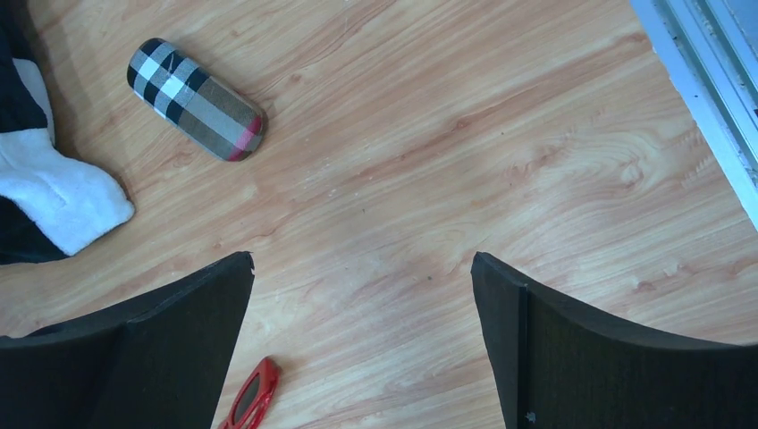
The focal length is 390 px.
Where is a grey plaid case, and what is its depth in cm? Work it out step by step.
Pixel: (219, 120)
Opposite edges: (177, 127), (212, 77)
Size in pixels = √((212 − 177)² + (127 − 77)²) = 61 px
True size ≈ 5.7 cm
Depth = focal length × true size / size in pixels = 390 × 5.7 / 61 = 36.4 cm
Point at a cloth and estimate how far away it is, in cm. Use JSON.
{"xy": [64, 205], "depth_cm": 37.5}
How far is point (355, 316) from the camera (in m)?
0.346
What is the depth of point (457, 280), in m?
0.321
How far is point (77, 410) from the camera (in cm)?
6.5
